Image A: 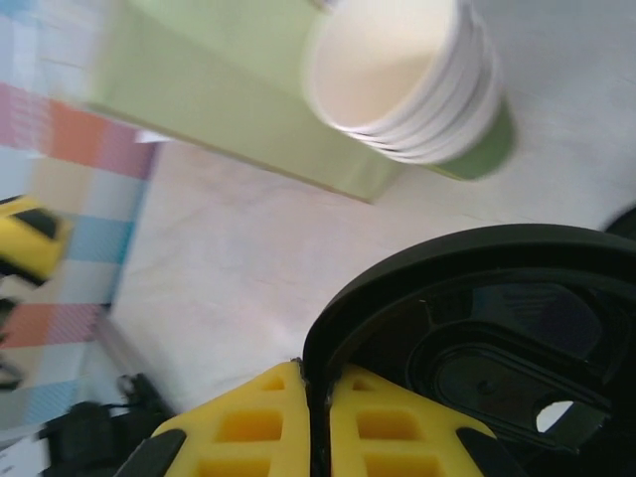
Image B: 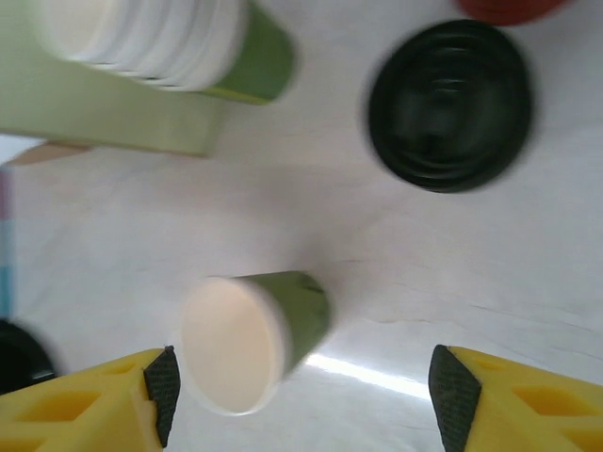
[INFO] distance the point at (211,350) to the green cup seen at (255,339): 3.5 cm
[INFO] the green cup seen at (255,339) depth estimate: 21.4 cm
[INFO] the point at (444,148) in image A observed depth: 22.8 cm
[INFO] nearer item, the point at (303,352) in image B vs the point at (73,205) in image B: The point at (303,352) in image B
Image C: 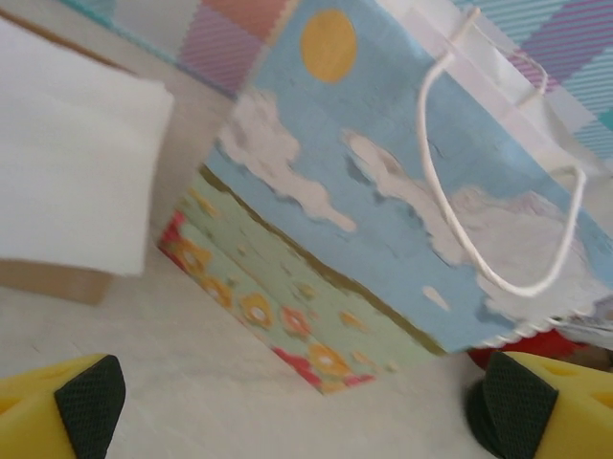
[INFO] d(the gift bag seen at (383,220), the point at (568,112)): 47.8 cm
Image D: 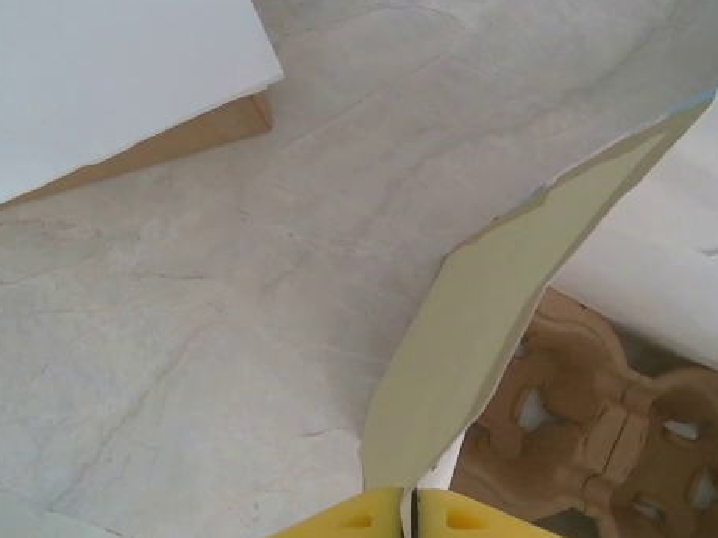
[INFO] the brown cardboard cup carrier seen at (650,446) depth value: 29.0 cm
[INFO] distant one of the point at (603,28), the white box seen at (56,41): The point at (603,28)
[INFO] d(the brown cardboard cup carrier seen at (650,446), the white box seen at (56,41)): 33.0 cm
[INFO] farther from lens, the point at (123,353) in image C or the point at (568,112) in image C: The point at (568,112) in image C
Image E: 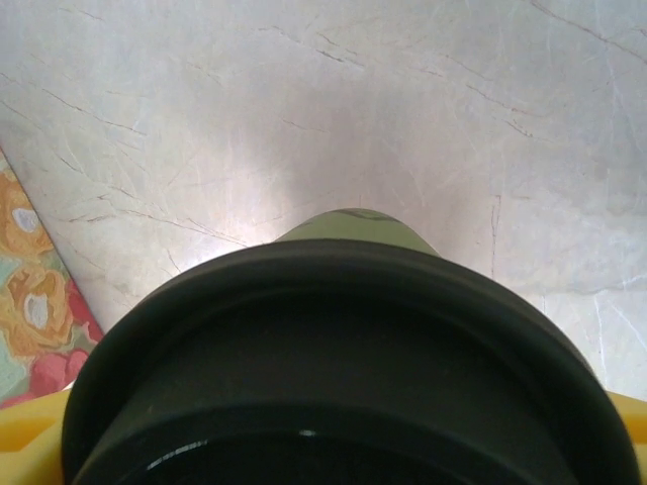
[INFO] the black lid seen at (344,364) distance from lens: 4.8 cm
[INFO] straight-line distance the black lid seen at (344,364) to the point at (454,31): 13.1 cm
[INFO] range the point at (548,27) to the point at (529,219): 6.6 cm
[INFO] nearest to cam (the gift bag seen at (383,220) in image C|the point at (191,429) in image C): The gift bag seen at (383,220) in image C
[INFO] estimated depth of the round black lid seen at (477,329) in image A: 8.8 cm
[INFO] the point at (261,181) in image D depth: 33.3 cm
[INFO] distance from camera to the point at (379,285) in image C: 24.0 cm
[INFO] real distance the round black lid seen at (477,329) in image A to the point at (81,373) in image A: 88.4 cm
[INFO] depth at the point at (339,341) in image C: 29.5 cm
